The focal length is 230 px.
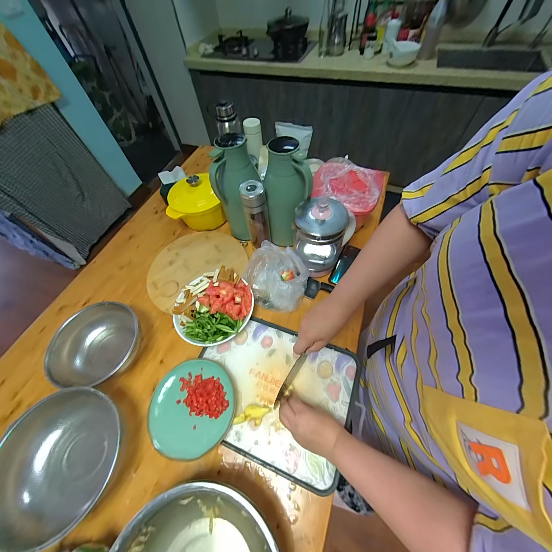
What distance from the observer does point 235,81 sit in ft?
5.147

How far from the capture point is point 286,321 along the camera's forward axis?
2.242 feet

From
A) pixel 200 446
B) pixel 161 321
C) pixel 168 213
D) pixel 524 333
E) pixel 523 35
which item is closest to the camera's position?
pixel 524 333

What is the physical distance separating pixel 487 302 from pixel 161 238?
906mm

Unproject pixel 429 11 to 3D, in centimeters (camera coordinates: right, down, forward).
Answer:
(85.2, -147.3, 128.9)

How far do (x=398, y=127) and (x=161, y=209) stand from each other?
5.286 feet

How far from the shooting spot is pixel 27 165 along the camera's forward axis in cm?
128.9

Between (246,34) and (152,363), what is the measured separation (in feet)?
6.778

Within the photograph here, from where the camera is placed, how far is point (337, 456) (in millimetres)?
398

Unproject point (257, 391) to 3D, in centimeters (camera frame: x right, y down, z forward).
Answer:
(-4.4, 27.1, 54.6)

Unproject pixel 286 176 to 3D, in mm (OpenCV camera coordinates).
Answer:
(26, -256, 598)

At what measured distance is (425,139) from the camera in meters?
1.556

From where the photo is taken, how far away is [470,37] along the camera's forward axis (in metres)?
1.370

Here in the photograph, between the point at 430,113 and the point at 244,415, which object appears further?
the point at 430,113

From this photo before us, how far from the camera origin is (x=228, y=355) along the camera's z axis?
1.960 ft

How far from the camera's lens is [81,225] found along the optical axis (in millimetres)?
1646

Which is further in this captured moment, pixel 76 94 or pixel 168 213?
pixel 76 94

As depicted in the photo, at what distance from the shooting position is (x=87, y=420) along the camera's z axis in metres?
0.544

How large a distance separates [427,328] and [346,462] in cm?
27.2

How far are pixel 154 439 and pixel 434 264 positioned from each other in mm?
601

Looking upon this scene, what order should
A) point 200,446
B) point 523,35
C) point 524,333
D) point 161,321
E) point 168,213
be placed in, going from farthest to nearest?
point 523,35 > point 168,213 > point 161,321 > point 200,446 > point 524,333

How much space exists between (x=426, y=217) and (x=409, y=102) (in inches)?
60.32

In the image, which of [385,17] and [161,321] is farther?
[385,17]
